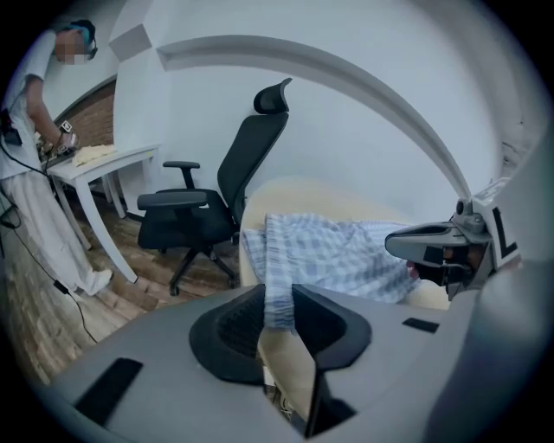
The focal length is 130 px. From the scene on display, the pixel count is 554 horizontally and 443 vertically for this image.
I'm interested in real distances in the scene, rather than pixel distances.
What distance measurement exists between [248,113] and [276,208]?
80.8 cm

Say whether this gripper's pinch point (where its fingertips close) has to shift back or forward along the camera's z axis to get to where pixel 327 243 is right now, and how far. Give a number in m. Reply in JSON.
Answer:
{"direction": "forward", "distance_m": 0.071}

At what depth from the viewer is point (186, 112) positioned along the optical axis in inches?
25.13

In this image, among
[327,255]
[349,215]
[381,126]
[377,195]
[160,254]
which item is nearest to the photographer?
[327,255]

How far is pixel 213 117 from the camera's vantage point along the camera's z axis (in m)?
0.68

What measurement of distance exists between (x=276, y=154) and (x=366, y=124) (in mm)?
704

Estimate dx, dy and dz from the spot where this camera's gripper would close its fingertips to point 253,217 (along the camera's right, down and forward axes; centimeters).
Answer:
(-5.1, -5.9, 11.2)

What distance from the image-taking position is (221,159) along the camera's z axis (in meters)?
0.84

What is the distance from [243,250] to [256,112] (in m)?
0.91

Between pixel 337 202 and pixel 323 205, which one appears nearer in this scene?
pixel 323 205

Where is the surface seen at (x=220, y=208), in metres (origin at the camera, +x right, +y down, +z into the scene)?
(-0.354, -0.071, 0.760)

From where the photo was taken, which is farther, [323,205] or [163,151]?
[163,151]

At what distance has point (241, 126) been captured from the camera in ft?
2.37

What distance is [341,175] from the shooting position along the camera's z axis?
924 mm

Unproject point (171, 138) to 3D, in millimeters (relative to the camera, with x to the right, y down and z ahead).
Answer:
(-790, -615, 716)

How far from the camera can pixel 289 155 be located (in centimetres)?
85.1

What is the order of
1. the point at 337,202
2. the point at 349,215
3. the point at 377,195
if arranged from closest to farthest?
the point at 349,215, the point at 337,202, the point at 377,195

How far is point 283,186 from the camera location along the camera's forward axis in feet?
1.30

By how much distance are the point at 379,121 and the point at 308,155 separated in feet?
2.07

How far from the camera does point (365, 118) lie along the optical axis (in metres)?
0.69

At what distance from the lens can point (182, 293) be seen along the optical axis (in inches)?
27.29

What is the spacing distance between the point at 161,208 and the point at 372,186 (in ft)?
4.46

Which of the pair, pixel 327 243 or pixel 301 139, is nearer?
pixel 327 243

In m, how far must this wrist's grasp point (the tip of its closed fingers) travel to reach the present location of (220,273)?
0.96

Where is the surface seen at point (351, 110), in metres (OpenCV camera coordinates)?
(0.504, -0.758, 0.668)

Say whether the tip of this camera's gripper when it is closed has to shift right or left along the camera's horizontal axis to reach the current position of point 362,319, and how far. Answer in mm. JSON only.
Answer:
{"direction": "right", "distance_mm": 34}

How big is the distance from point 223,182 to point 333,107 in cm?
86.4
